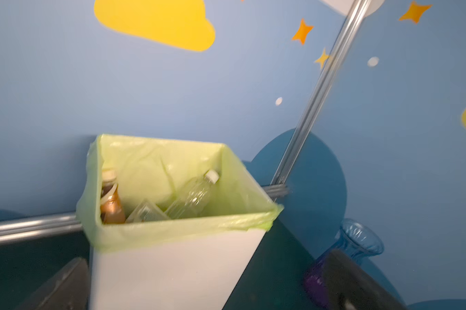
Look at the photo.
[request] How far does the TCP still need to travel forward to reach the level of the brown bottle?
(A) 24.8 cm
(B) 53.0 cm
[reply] (A) 24.8 cm
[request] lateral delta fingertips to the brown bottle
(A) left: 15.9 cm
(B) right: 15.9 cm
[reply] (A) left: 15.9 cm
